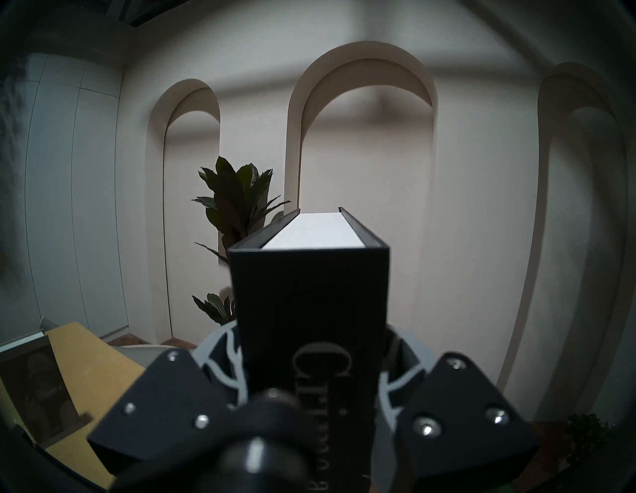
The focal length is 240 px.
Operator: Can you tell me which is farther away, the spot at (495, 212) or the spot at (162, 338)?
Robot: The spot at (162, 338)
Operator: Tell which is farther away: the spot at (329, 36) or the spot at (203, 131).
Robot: The spot at (203, 131)
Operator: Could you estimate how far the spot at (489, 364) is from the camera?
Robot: Approx. 112.8 cm
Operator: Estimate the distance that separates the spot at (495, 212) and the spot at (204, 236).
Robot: Approx. 191.4 cm
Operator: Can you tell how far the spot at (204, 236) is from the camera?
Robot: Approx. 187.7 cm
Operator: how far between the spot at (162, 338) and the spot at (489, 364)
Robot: Approx. 257.0 cm
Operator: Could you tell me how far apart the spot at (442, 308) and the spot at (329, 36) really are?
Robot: Approx. 158.8 cm
